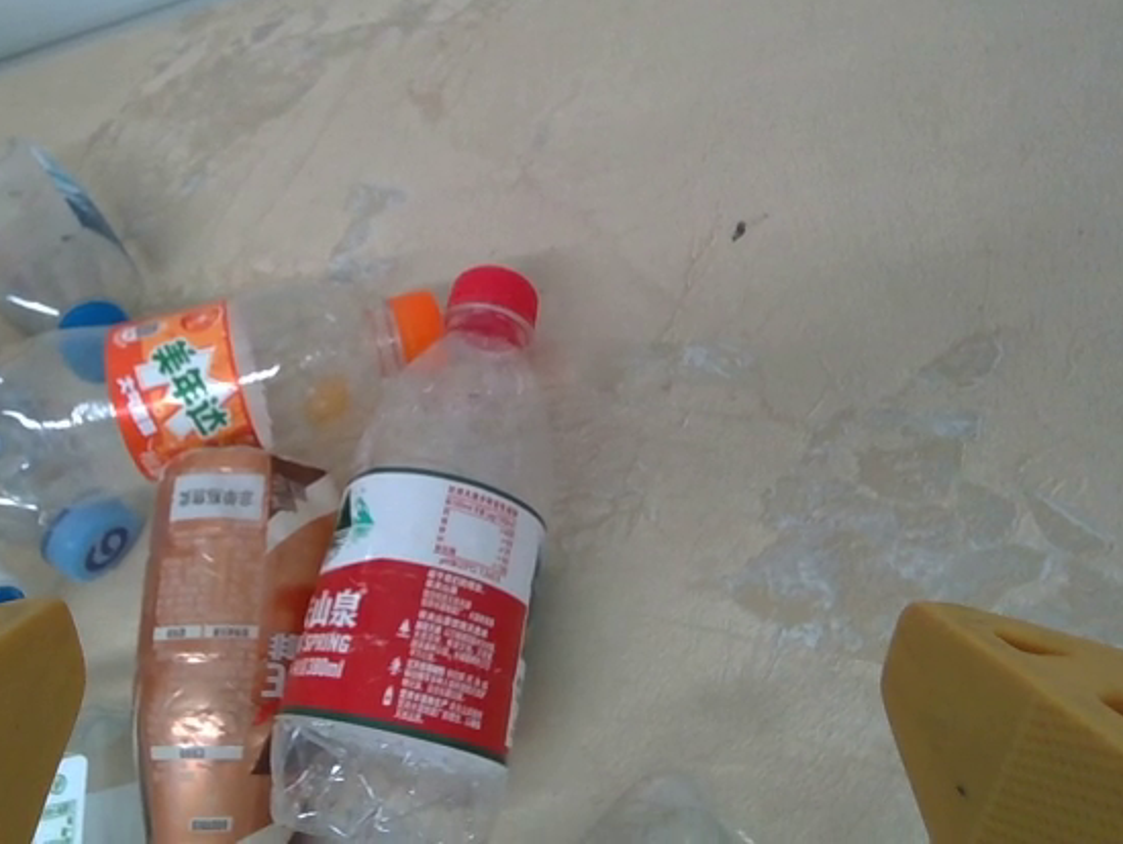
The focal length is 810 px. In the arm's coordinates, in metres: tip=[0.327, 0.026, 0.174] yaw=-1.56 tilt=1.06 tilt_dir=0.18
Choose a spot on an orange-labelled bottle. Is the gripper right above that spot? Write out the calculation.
Orange-labelled bottle: pixel (235, 385)
Going straight down, the gripper lands at: (654, 764)
Offset right in the picture ~ -0.118 m
Offset up in the picture ~ 0.109 m
Picture right, in the arm's axes = (cos(yaw), sin(yaw)) = (cos(-1.56), sin(-1.56)) = (0.011, -1.000)
Picture up, in the arm's axes = (-sin(yaw), cos(yaw)) = (1.000, 0.011)
Move = offset right * picture right + offset up * picture up = -0.118 * (0.011, -1.000) + 0.109 * (1.000, 0.011) = (0.108, 0.119) m
New position = tip + move = (0.327, 0.026) + (0.108, 0.119) = (0.435, 0.145) m
Length of the move = sqrt(0.108**2 + 0.119**2) = 0.161 m
Lined up (within 0.02 m)? 0.161 >= 0.02, so no
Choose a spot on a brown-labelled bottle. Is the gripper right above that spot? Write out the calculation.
Brown-labelled bottle: pixel (205, 640)
Going straight down, the gripper lands at: (654, 764)
Offset right in the picture ~ -0.115 m
Offset up in the picture ~ 0.029 m
Picture right, in the arm's axes = (cos(yaw), sin(yaw)) = (cos(-1.56), sin(-1.56)) = (0.011, -1.000)
Picture up, in the arm's axes = (-sin(yaw), cos(yaw)) = (1.000, 0.011)
Move = offset right * picture right + offset up * picture up = -0.115 * (0.011, -1.000) + 0.029 * (1.000, 0.011) = (0.028, 0.115) m
New position = tip + move = (0.327, 0.026) + (0.028, 0.115) = (0.355, 0.141) m
Length of the move = sqrt(0.028**2 + 0.115**2) = 0.118 m
Lined up (within 0.02 m)? 0.118 >= 0.02, so no
